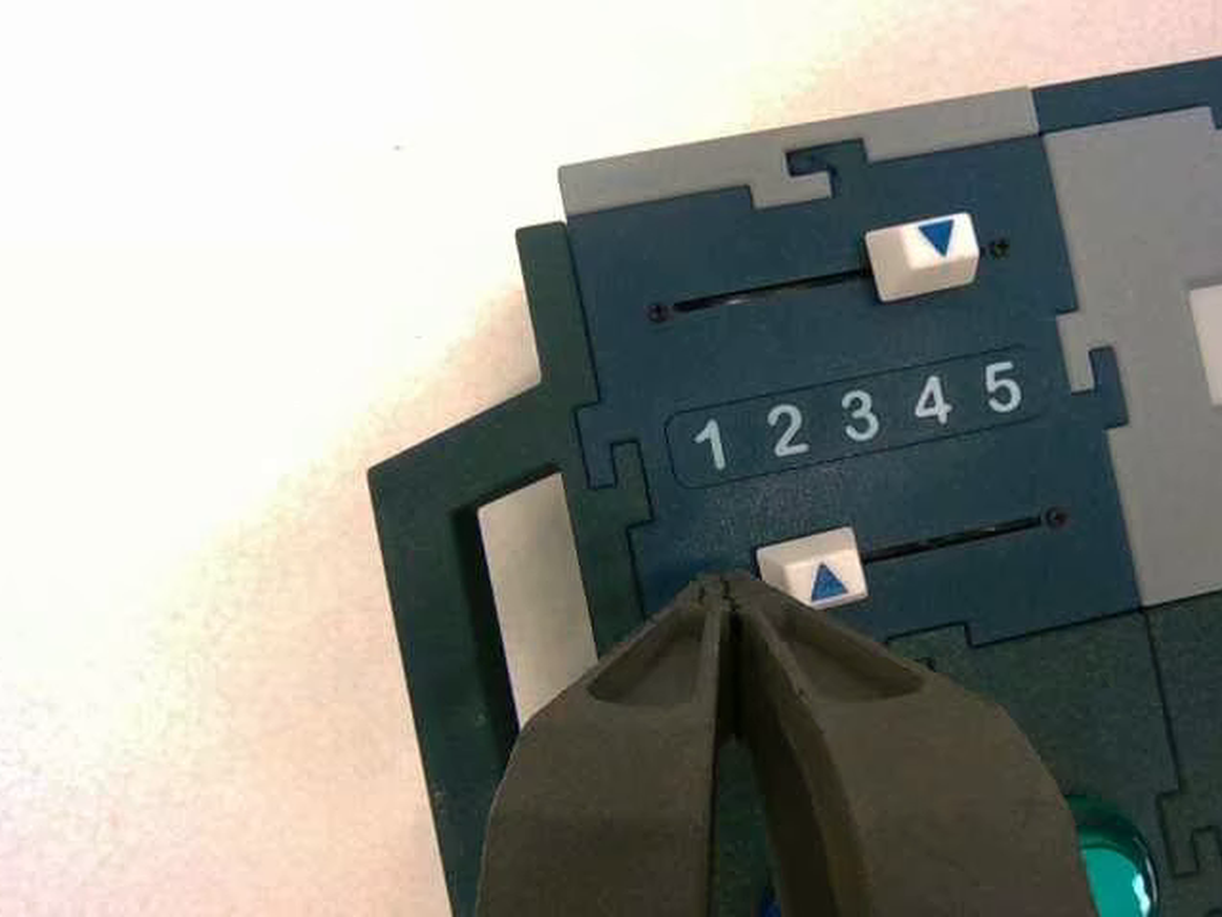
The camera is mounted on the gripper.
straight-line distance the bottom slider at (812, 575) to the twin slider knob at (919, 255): 6.2 cm
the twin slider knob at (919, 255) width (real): 1.4 cm
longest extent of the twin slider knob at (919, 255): 2.0 cm
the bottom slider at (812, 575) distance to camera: 14.9 cm
